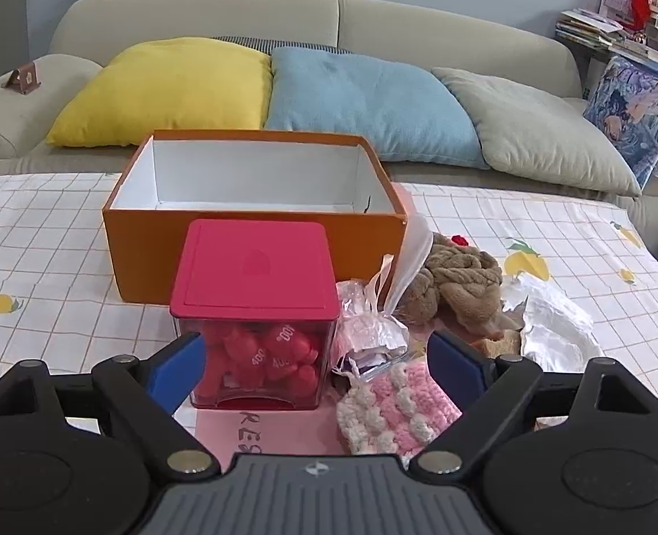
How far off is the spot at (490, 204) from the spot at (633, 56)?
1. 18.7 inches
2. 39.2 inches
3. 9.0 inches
2. 39.2 inches

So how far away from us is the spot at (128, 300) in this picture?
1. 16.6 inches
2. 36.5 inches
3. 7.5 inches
1. 16.6 inches

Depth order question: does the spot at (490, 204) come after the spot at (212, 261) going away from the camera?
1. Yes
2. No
1. Yes

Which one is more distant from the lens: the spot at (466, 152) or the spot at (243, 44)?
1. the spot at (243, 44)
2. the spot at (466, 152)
1. the spot at (243, 44)

